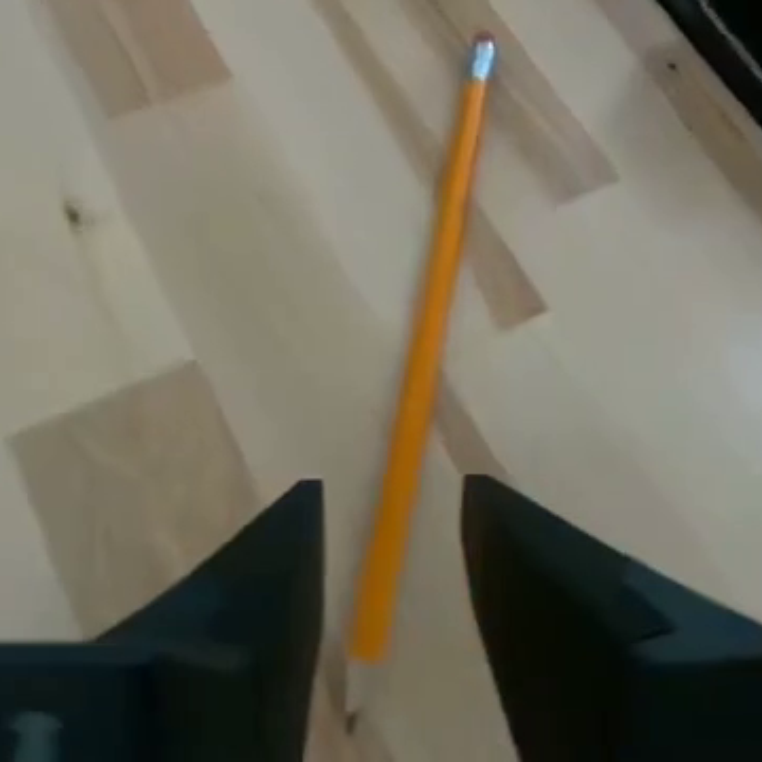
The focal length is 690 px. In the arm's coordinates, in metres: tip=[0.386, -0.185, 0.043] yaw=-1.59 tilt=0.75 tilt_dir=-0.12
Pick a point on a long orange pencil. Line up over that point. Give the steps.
Long orange pencil: at (373, 614)
Where the gripper would land: (355, 551)
Offset right in the image ≈ 0.004 m
Offset up in the image ≈ -0.013 m
Image right, in the arm's axes = (cos(yaw), sin(yaw)) = (cos(-1.59), sin(-1.59)) = (-0.019, -1.000)
Image up, in the arm's axes = (-sin(yaw), cos(yaw)) = (1.000, -0.019)
Move = offset right × image right + offset up × image up = 0.004 × (-0.019, -1.000) + (-0.013) × (1.000, -0.019) = (-0.013, -0.004) m
New position = tip + move = (0.386, -0.185) + (-0.013, -0.004) = (0.373, -0.189) m
Distance to move = √((-0.013)² + (-0.004)²) = 0.014 m
Lined up to begin with (within 0.02 m)? 0.014 < 0.02, so yes
